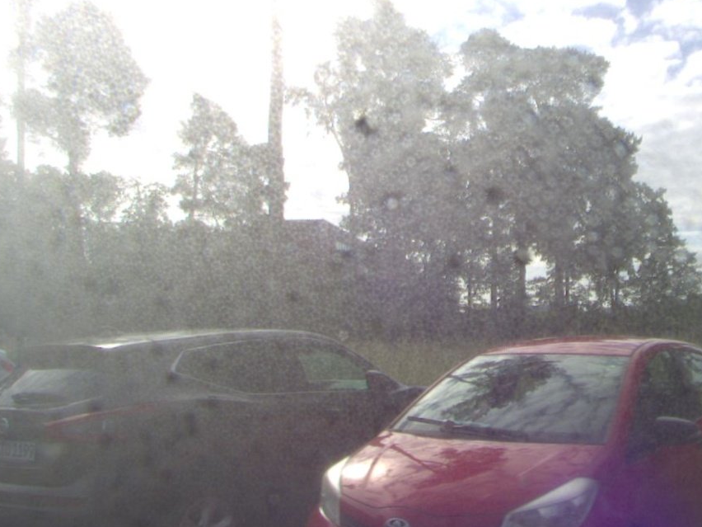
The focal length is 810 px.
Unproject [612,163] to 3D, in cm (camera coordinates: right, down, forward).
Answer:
(1625, -600, 4908)

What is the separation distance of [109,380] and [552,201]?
51.0 m

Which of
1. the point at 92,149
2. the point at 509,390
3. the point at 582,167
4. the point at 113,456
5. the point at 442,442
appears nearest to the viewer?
the point at 442,442

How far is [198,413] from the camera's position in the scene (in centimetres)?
497

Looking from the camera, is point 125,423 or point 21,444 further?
point 21,444

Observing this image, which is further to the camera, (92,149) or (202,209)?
(202,209)

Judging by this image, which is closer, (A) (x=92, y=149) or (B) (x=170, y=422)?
(B) (x=170, y=422)

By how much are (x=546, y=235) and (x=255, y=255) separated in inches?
935

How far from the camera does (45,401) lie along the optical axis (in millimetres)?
5052

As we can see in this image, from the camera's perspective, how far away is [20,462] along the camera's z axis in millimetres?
5018

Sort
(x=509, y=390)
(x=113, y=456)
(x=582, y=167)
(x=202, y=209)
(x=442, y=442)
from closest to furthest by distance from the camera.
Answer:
(x=442, y=442), (x=113, y=456), (x=509, y=390), (x=582, y=167), (x=202, y=209)

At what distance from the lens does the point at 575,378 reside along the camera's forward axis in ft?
21.3

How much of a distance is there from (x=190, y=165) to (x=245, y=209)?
10.8m

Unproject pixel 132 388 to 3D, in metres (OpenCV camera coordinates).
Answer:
(-1.28, 0.72, 4.98)

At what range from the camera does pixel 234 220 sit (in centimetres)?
7214

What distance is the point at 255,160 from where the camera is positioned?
69.9 meters

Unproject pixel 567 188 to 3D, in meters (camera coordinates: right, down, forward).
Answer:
(14.53, -4.85, 53.28)

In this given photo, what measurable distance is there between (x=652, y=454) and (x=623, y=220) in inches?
1827

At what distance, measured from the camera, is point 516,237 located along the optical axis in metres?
49.3

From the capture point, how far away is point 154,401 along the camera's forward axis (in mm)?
4916

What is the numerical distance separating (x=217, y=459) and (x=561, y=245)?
46.9 meters

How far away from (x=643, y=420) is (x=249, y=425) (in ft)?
8.09

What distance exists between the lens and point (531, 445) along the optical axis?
391 centimetres
